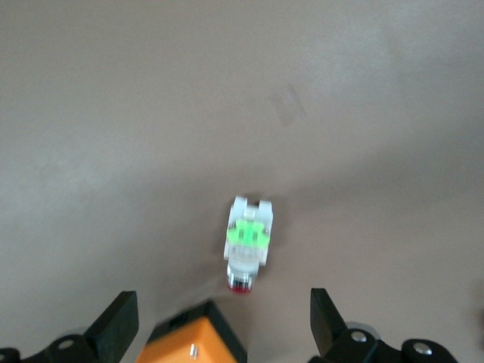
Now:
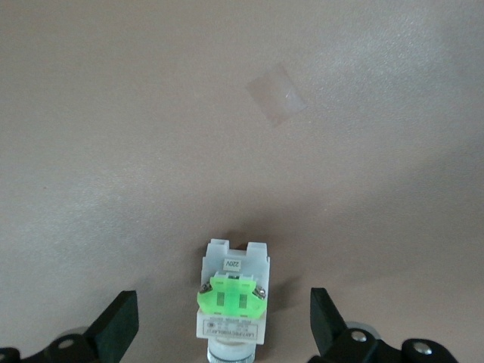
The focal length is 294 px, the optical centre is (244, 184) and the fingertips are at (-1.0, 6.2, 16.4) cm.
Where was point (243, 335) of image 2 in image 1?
[253, 256]
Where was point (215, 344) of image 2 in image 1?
[234, 261]
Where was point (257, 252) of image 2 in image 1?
[265, 207]
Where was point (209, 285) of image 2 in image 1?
[235, 225]
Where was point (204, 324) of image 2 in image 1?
[229, 248]
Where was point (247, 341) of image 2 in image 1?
[255, 260]
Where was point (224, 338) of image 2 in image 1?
[241, 258]
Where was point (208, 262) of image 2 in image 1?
[234, 210]
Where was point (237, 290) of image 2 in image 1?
[252, 229]
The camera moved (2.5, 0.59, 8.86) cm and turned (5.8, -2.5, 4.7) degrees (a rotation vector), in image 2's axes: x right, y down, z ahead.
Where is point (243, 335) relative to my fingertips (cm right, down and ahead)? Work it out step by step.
Match in image 1: (253, 256)
Lens distortion: small
With the camera's turn undone = (253, 256) rotated by (-5.8, 2.5, -4.7) degrees = (274, 287)
Shift in y = 287 − 335 = -48 px
Pixels from centre = 287 − 184 = 103 px
Depth = (focal length × move down − pixels from centre × move ahead) ÷ shift = (294 × 0.59 − 103 × 8.86) ÷ (-48) = (173.46 − 912.58) ÷ (-48) = -739.12 ÷ (-48) = 15.4 cm
Right of the camera = (x − centre x) × depth ÷ focal length = (243 − 244) × 15.4 ÷ 294 = -0.1 cm
Down from the camera = (y − centre y) × depth ÷ focal length = (335 − 184) × 15.4 ÷ 294 = 7.9 cm
Offset = (right, down, depth) − fingertips = (-0.1, 7.9, 15.4) − (-1.0, 6.2, 16.4) = (0.9, 1.7, -1.0) cm
Is that point where the fingertips would close? maybe
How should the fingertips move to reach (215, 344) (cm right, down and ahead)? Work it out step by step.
Match in image 1: (234, 261)
Lens distortion: small
With the camera's turn undone = (234, 261) rotated by (-5.8, 2.5, -4.7) degrees = (255, 294)
Shift in y = 294 − 344 = -50 px
Pixels from centre = 294 − 184 = 110 px
Depth = (focal length × move down − pixels from centre × move ahead) ÷ shift = (294 × 0.59 − 110 × 8.86) ÷ (-50) = (173.46 − 974.6) ÷ (-50) = -801.14 ÷ (-50) = 16.0 cm
Right of the camera = (x − centre x) × depth ÷ focal length = (215 − 244) × 16.0 ÷ 294 = -1.6 cm
Down from the camera = (y − centre y) × depth ÷ focal length = (344 − 184) × 16.0 ÷ 294 = 8.7 cm
Offset = (right, down, depth) − fingertips = (-1.6, 8.7, 16.0) − (-1.0, 6.2, 16.4) = (-0.6, 2.5, -0.4) cm
Is that point where the fingertips would close? no
